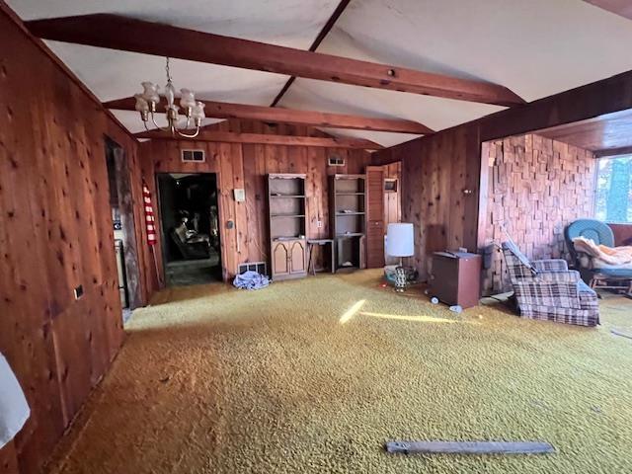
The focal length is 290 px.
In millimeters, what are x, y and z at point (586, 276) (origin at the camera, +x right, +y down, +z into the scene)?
(3812, 565, 4160)

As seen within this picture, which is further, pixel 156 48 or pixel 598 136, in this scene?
pixel 598 136

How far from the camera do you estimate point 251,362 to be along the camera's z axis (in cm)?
251

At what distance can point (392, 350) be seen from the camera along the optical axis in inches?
104

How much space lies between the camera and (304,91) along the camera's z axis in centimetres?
428

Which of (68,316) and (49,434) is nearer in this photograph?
(49,434)

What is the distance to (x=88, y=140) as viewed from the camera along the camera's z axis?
2.56 m

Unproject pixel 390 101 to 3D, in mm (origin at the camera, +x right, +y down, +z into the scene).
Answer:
(993, -1809, 3926)

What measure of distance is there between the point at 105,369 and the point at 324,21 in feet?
11.4

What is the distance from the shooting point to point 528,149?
14.3 ft

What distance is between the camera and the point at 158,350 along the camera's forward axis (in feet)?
9.14

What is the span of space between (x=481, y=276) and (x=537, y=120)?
194 cm

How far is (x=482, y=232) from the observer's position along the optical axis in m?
3.90

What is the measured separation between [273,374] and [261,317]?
1.25 metres

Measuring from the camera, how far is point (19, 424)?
1.13 metres

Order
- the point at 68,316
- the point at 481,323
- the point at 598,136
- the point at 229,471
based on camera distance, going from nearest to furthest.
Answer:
the point at 229,471 → the point at 68,316 → the point at 481,323 → the point at 598,136

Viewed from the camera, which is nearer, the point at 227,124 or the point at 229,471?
the point at 229,471

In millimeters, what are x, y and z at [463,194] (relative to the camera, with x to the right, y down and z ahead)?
(2041, -594, 4074)

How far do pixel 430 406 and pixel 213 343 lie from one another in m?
2.00

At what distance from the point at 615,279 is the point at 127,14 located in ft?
20.1

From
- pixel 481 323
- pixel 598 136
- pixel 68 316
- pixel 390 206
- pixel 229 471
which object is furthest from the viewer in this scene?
pixel 390 206

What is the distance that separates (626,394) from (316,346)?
2.22 meters

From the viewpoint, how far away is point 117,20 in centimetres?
183
